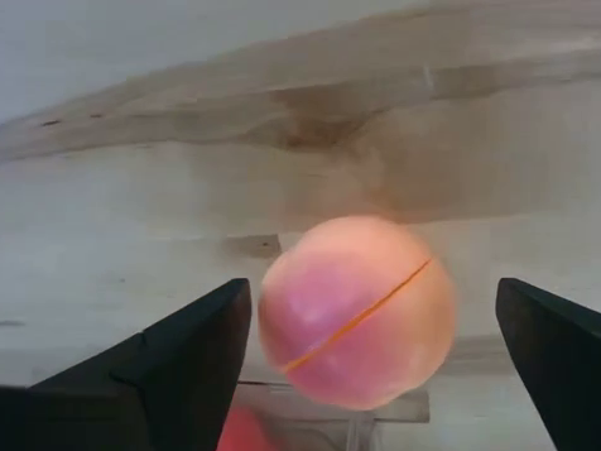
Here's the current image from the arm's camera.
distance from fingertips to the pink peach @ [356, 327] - 0.7 inches
